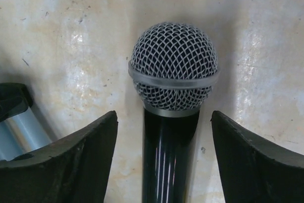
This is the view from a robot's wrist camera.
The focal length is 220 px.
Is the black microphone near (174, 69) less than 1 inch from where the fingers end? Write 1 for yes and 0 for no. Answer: 0
